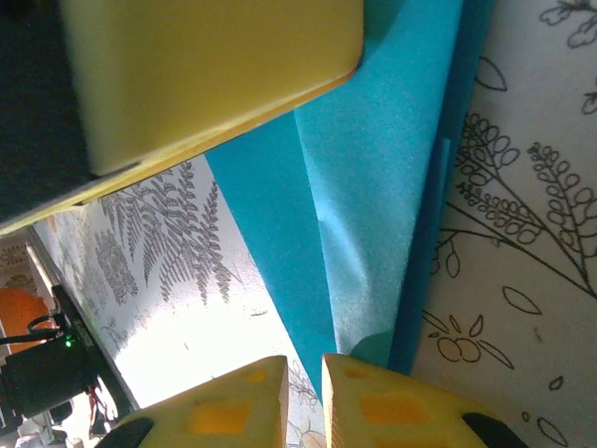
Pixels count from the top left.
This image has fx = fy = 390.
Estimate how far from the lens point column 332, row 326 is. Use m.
0.096 m
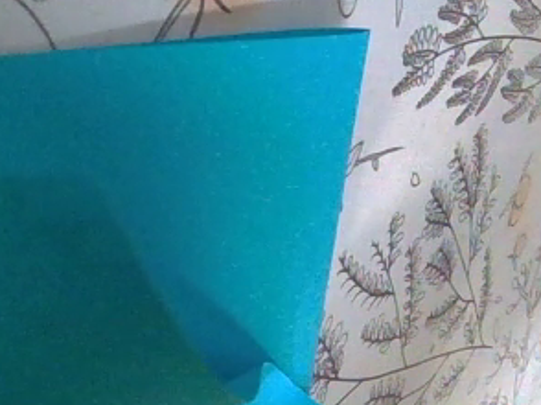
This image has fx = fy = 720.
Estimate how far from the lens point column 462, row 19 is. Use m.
0.129 m
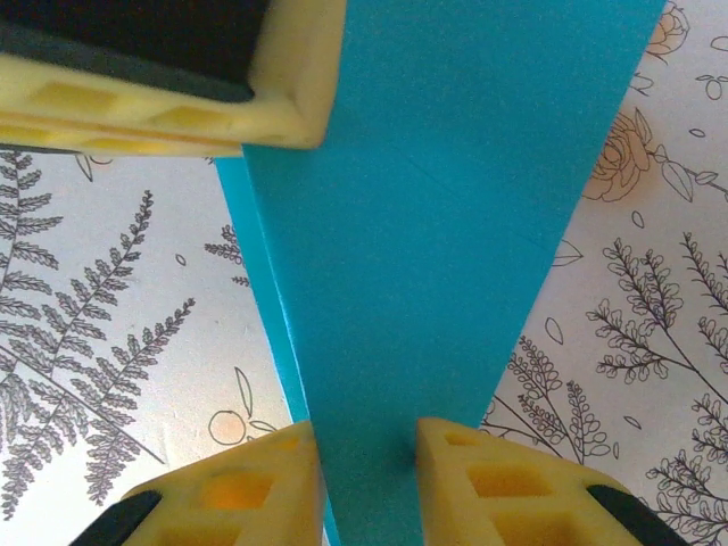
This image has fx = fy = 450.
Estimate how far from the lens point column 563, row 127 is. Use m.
0.109 m
